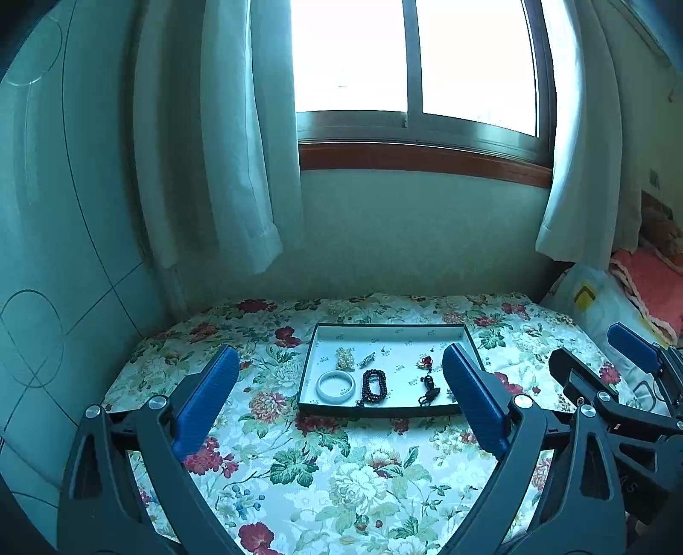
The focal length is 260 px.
point (345,226) distance to camera: 71.9 cm.
point (448,319) distance to camera: 64.1 cm.
point (422,273) distance to camera: 79.0 cm.
point (390,410) distance to camera: 37.1 cm.
point (389,272) distance to camera: 78.4 cm.
